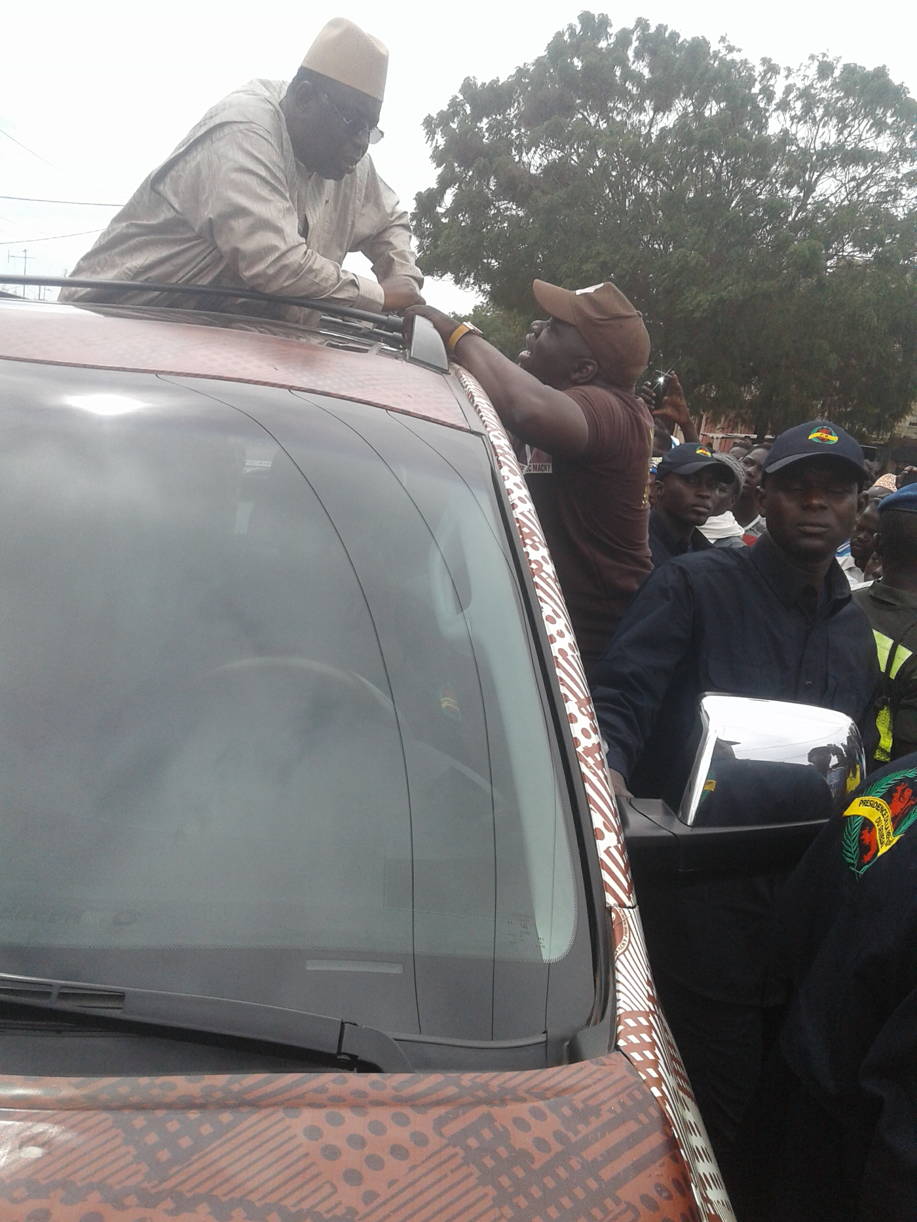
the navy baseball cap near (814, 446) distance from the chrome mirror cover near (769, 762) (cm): 107
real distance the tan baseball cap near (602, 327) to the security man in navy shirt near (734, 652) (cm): 82
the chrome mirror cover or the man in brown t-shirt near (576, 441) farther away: man in brown t-shirt
